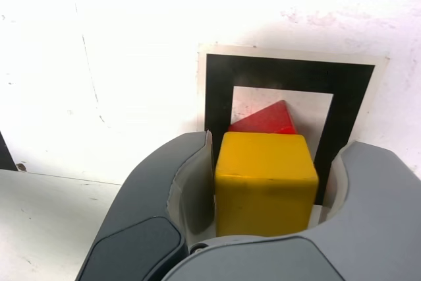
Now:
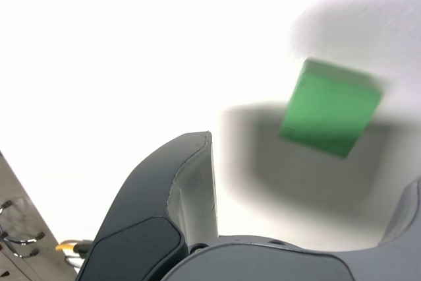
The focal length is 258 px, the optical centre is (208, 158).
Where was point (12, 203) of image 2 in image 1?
out of view
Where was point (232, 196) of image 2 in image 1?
out of view
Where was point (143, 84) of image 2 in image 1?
out of view
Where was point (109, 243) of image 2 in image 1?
on the gripper
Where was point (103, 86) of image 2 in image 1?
out of view
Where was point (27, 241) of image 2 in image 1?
out of view
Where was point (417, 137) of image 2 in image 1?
out of view
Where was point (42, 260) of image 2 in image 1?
out of view
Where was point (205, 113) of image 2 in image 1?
out of view
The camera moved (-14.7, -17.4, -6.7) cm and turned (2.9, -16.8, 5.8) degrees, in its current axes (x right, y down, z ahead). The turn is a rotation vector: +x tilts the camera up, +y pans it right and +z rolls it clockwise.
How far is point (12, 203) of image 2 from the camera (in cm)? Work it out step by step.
Same point in image 1: out of view, so can't triangulate
Depth by eye ≈ 186.2 cm
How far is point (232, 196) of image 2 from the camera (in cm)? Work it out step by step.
Same point in image 1: out of view, so can't triangulate
Depth by eye ≈ 23.9 cm
